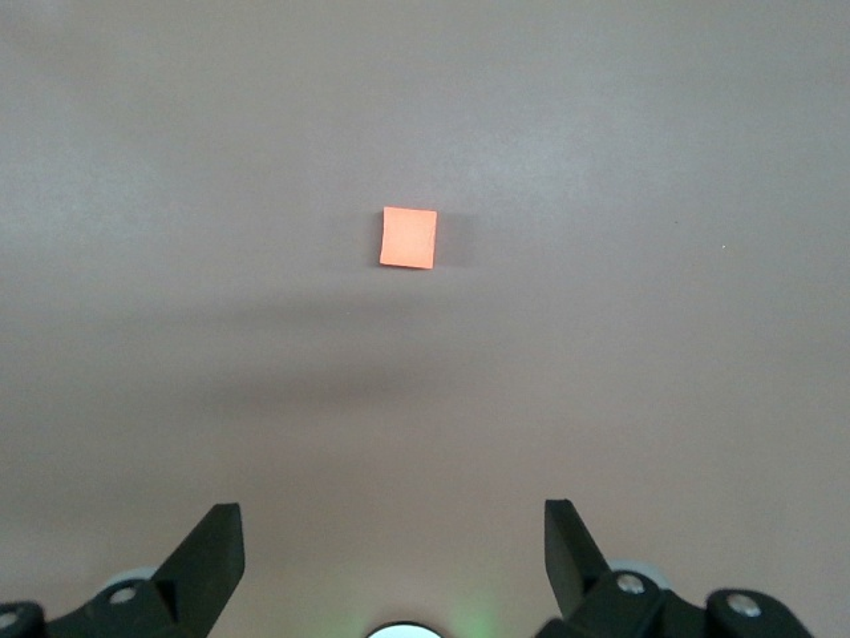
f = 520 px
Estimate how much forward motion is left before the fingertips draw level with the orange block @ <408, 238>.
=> 435 millimetres
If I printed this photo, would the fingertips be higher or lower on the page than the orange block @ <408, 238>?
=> lower
